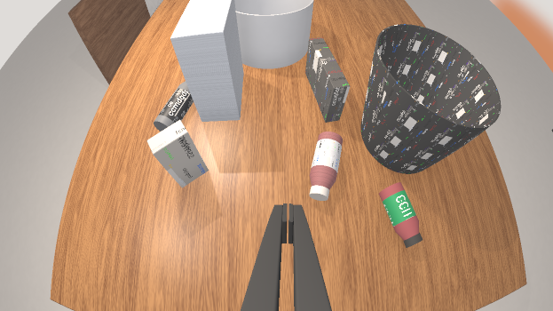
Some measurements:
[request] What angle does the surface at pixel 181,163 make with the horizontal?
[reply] ~90°
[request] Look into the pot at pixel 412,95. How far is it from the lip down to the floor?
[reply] ~18.1 centimetres
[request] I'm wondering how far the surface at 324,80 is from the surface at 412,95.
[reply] ~20.6 centimetres
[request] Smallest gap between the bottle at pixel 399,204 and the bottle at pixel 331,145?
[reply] ~7.6 centimetres
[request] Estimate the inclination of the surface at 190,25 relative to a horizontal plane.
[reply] ~0°
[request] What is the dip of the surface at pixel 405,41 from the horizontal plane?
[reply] ~84°
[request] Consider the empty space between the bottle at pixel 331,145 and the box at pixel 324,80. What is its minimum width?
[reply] ~4.9 centimetres
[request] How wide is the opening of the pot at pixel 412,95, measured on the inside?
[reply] ~21.6 centimetres
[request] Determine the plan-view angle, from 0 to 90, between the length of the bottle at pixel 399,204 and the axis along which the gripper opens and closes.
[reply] ~72°
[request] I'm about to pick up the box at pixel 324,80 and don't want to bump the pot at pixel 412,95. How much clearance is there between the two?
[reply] ~2.9 centimetres
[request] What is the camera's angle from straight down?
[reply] ~29°
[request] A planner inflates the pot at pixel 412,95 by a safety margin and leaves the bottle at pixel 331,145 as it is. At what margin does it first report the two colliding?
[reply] ~4.6 centimetres
